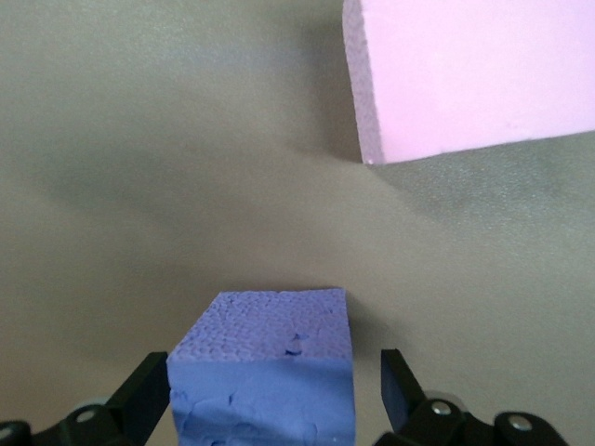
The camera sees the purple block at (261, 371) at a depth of 11.1 centimetres.
